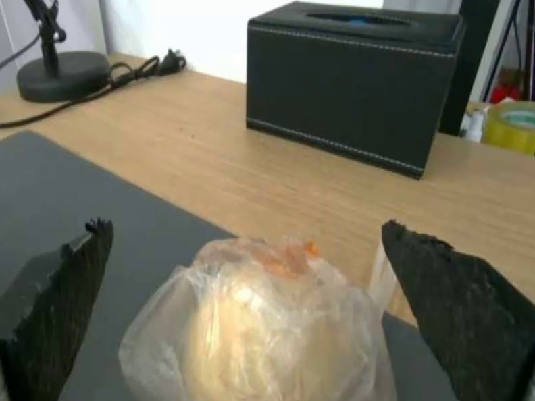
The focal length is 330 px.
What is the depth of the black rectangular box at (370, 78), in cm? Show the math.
Physical span ≈ 20.2 cm
Edges: (247, 45), (446, 99)
Span in the image = √((446 - 247)² + (99 - 45)²) = 206 px
Depth = focal length · physical span / span in the image = 330 · 20.2 / 206 = 32.4 cm
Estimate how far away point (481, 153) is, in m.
0.334
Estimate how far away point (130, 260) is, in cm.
24.2
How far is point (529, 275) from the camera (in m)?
0.220
